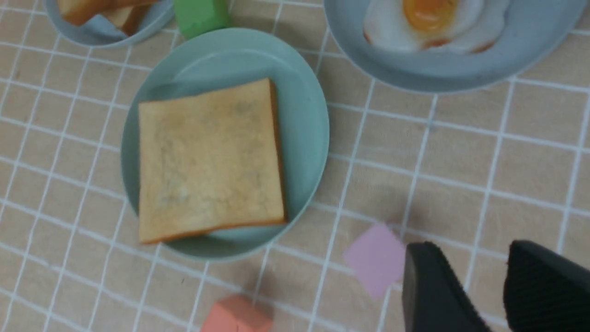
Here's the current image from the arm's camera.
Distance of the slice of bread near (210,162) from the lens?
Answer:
Approx. 12.7 in.
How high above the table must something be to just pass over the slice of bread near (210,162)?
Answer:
Approx. 1.5 in.
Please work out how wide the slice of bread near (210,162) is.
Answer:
Approx. 4.5 in.
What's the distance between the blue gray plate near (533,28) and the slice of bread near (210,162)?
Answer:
Approx. 9.9 in.
